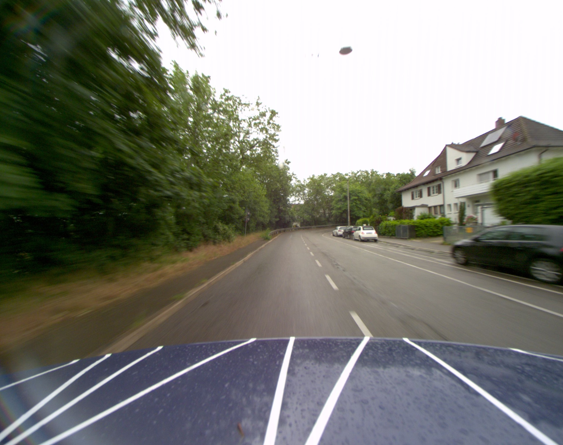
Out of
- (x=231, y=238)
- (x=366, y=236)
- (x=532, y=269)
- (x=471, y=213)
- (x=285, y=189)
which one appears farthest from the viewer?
(x=285, y=189)

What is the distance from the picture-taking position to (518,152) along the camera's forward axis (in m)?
17.7

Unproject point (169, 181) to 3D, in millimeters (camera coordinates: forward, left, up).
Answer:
(6562, 3188, 1161)

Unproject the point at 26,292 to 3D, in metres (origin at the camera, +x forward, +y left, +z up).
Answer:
(4.62, 5.03, -1.40)

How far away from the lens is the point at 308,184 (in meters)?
67.7

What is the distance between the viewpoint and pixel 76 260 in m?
5.74

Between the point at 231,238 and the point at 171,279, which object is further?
the point at 231,238

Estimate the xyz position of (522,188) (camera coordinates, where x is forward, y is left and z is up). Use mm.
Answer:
(8457, -9826, 1374)

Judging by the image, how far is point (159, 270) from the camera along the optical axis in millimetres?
7049

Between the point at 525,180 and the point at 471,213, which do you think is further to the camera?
the point at 471,213

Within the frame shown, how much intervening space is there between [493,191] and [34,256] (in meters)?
16.3

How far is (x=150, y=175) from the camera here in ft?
17.3

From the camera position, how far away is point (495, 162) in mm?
19732

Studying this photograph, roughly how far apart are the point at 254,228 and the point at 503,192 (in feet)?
96.6

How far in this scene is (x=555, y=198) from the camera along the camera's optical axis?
7.70m

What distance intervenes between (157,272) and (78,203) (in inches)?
126

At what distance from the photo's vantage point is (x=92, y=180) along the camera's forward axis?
17.2 ft

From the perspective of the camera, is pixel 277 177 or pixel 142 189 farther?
pixel 277 177

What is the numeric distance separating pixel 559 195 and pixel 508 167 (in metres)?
16.2

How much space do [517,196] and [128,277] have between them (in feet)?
47.7

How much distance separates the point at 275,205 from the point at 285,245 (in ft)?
89.7

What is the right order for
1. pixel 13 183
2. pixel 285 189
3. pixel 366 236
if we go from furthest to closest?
pixel 285 189 > pixel 366 236 > pixel 13 183

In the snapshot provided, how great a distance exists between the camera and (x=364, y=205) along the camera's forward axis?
155 ft
